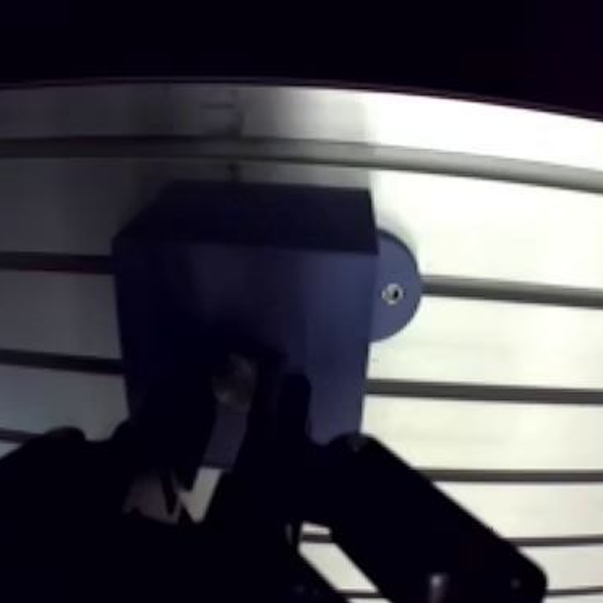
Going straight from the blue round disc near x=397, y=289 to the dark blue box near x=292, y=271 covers 2.9 in.
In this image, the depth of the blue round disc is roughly 9.2 in.
